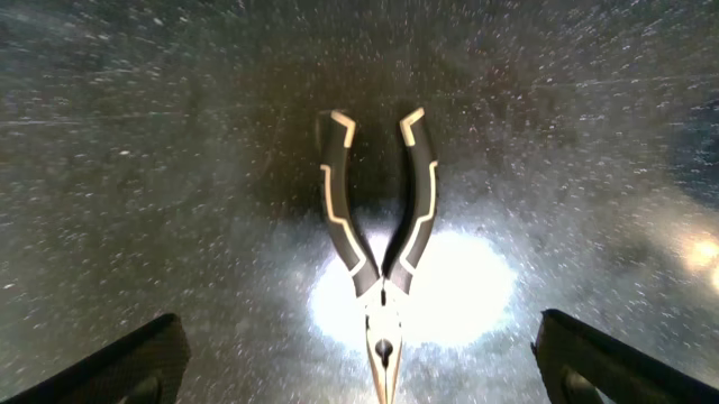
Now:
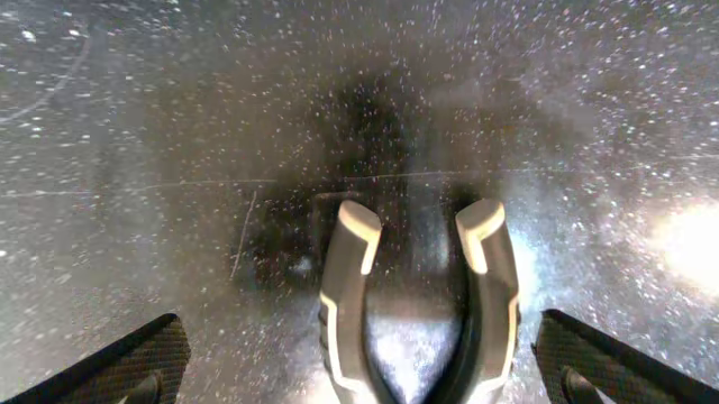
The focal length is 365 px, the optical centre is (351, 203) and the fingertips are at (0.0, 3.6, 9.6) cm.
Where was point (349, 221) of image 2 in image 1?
[337, 116]
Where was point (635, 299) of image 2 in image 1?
[512, 176]
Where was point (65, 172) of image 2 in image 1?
[169, 100]
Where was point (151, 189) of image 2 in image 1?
[219, 110]
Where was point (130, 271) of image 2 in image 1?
[203, 163]
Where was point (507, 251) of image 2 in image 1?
[426, 134]
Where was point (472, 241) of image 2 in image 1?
[405, 126]
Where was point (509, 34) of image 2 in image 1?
[424, 18]
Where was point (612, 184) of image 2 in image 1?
[490, 103]
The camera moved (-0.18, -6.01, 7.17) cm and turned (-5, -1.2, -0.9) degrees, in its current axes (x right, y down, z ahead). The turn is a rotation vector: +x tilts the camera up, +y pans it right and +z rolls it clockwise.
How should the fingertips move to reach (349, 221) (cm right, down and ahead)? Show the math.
In image 1: (337, 116)
Lens distortion: small
With the camera's turn undone = (337, 116) rotated by (5, 1.2, 0.9) degrees = (346, 81)
Parallax in y = 81 - 221 = -140 px
Pixels from centre = 81 - 203 = -122 px
Depth = (focal length * move down - pixels from centre * move ahead) / parallax = (365 * (-6.01) - (-122) * 7.17) / (-140) = (-2193.65 - (-874.74)) / (-140) = -1318.91 / (-140) = 9.4 cm
Right of the camera = (x - centre x) * depth / focal length = (349 - 351) * 9.4 / 365 = -0.1 cm
Down from the camera = (y - centre y) * depth / focal length = (221 - 203) * 9.4 / 365 = 0.5 cm
Offset = (right, down, depth) - fingertips = (-0.1, 0.5, 9.4) - (0.0, 3.6, 9.6) = (-0.1, -3.1, -0.2) cm
Is that point where the fingertips would close? no
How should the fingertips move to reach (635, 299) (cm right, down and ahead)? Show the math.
In image 1: (512, 176)
Lens distortion: small
With the camera's turn undone = (512, 176) rotated by (5, 1.2, 0.9) degrees = (524, 146)
Parallax in y = 146 - 299 = -153 px
Pixels from centre = 146 - 203 = -57 px
Depth = (focal length * move down - pixels from centre * move ahead) / parallax = (365 * (-6.01) - (-57) * 7.17) / (-153) = (-2193.65 - (-408.69)) / (-153) = -1784.96 / (-153) = 11.7 cm
Right of the camera = (x - centre x) * depth / focal length = (635 - 351) * 11.7 / 365 = 9.1 cm
Down from the camera = (y - centre y) * depth / focal length = (299 - 203) * 11.7 / 365 = 3.1 cm
Offset = (right, down, depth) - fingertips = (9.1, 3.1, 11.7) - (0.0, 3.6, 9.6) = (9.1, -0.5, 2.1) cm
Is that point where the fingertips would close? no
